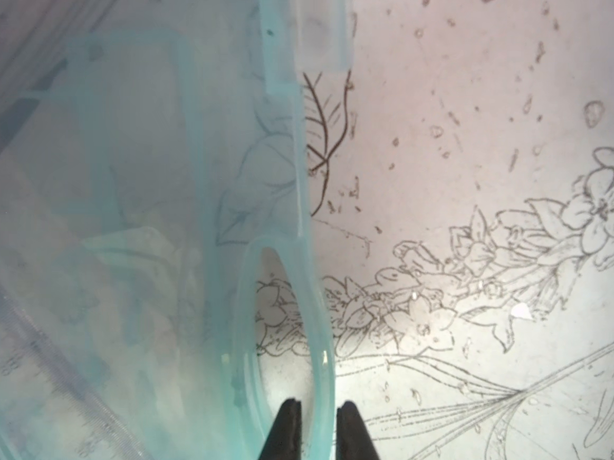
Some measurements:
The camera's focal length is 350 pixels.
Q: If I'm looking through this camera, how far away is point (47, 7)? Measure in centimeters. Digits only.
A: 9.5
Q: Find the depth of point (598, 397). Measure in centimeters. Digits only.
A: 11.8
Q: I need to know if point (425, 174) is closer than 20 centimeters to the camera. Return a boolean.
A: true
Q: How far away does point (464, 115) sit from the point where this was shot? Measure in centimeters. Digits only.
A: 9.7
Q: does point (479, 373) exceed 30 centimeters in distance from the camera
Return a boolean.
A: false
